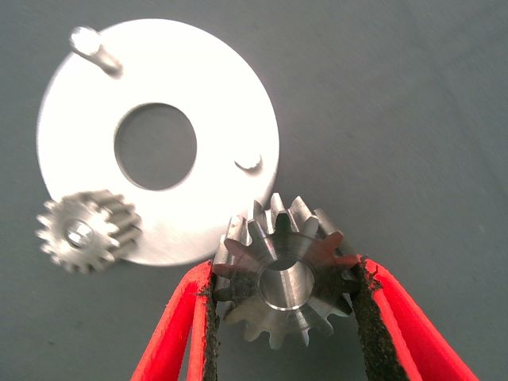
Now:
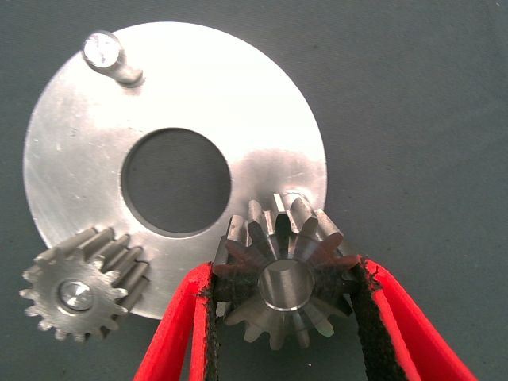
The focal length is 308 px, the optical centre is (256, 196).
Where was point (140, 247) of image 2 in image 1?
[132, 204]
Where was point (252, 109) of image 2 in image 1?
[212, 78]
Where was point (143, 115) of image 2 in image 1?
[126, 92]
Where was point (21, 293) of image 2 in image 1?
[37, 234]
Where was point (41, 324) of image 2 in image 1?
[54, 258]
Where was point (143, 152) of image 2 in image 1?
[129, 124]
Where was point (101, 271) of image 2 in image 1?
[97, 211]
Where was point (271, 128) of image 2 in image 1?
[230, 93]
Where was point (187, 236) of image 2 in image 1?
[170, 189]
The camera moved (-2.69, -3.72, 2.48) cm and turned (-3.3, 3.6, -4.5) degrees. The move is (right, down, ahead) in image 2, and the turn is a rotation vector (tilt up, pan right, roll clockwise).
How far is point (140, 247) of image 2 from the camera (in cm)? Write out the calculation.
Match in image 1: (132, 204)
Lens distortion: small
Without the rotation = (132, 204) rotated by (3.3, -3.6, 4.5) degrees = (109, 175)
Parallax in y = 175 - 247 = -72 px
Pixels from centre = 175 - 196 = -21 px
Depth = (focal length · move down - pixels from centre · move ahead) / parallax = (308 · (-3.72) - (-21) · 2.48) / (-72) = (-1145.76 - (-52.08)) / (-72) = -1093.68 / (-72) = 15.2 cm
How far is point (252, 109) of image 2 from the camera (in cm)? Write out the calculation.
Match in image 1: (212, 78)
Lens distortion: small
Without the rotation = (212, 78) rotated by (3.3, -3.6, 4.5) degrees = (201, 52)
Parallax in y = 52 - 109 = -57 px
Pixels from centre = 52 - 196 = -144 px
Depth = (focal length · move down - pixels from centre · move ahead) / parallax = (308 · (-3.72) - (-144) · 2.48) / (-57) = (-1145.76 - (-357.12)) / (-57) = -788.64 / (-57) = 13.8 cm
